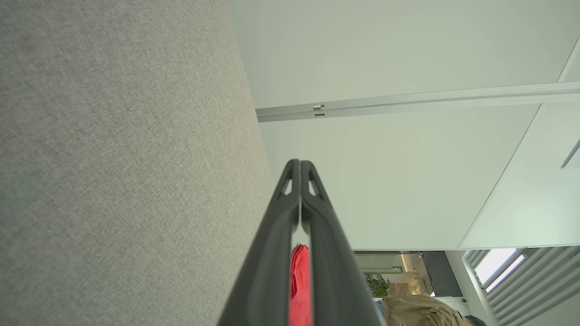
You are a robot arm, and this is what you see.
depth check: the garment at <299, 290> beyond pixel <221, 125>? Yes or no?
yes
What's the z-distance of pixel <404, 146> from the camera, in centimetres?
78.3 cm
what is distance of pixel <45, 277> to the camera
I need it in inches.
4.0 in
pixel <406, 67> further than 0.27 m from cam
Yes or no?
yes
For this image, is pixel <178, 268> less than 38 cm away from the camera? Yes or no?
yes
